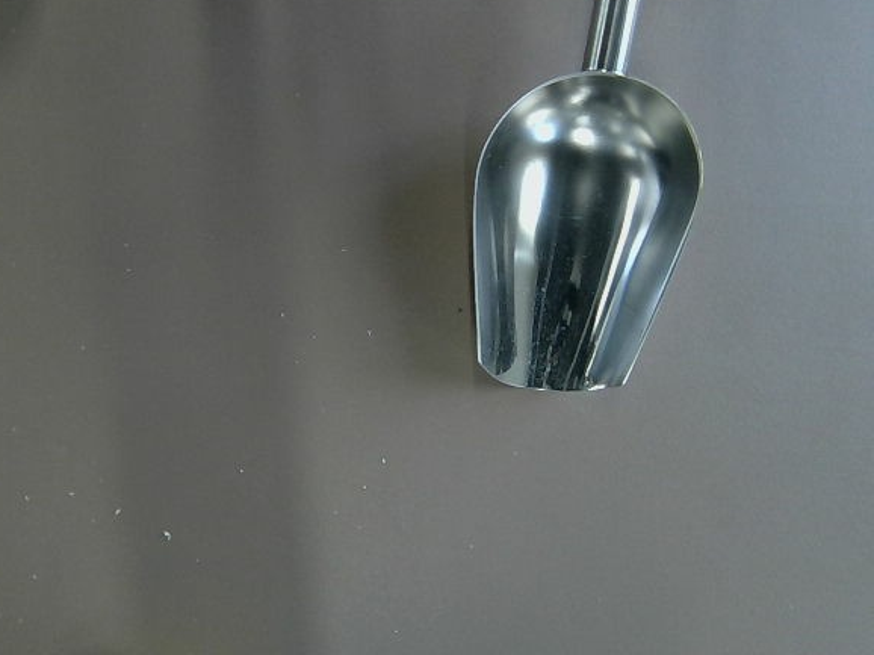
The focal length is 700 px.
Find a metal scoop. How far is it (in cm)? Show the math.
Position in the image: (590, 170)
Edges: (481, 159), (700, 159)
Apparent size = 700 − 481 = 219 px
Physical size ≈ 9.1 cm
Distance from the camera = focal length × physical size / apparent size = 700 × 9.1 / 219 = 29.1 cm
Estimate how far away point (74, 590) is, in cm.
34.8
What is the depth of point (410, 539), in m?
0.347
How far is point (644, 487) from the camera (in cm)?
34.6
